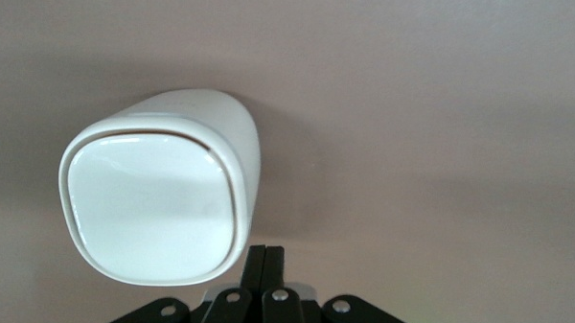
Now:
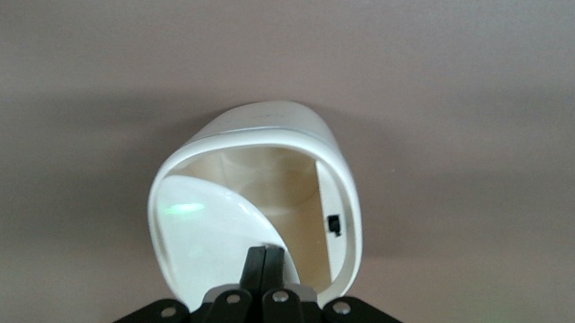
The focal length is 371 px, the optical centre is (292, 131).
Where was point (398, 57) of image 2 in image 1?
[324, 61]
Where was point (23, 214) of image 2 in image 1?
out of view
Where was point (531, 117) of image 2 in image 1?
[442, 129]
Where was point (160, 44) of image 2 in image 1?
[104, 25]
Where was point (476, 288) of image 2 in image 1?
[384, 280]
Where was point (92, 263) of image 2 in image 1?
[30, 221]
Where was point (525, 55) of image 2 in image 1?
[441, 71]
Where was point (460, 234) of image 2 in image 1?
[372, 229]
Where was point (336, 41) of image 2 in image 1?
[268, 40]
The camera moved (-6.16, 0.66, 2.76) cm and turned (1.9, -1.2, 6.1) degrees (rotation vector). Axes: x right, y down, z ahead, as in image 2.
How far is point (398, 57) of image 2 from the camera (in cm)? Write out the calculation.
Same point in image 1: (324, 61)
Lens distortion: small
Without the rotation = (324, 61) rotated by (-1.9, 1.2, -6.1) degrees = (325, 70)
Shift in x = 325 - 398 = -73 px
Pixels from centre = 325 - 292 = 33 px
Depth = (focal length * move right - pixels from centre * move ahead) / shift = (371 * (-6.16) - 33 * 2.76) / (-73) = (-2285.36 - 91.08) / (-73) = -2376.44 / (-73) = 32.6 cm
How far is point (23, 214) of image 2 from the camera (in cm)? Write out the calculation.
Same point in image 1: out of view, so can't triangulate
Depth ~ 37.0 cm
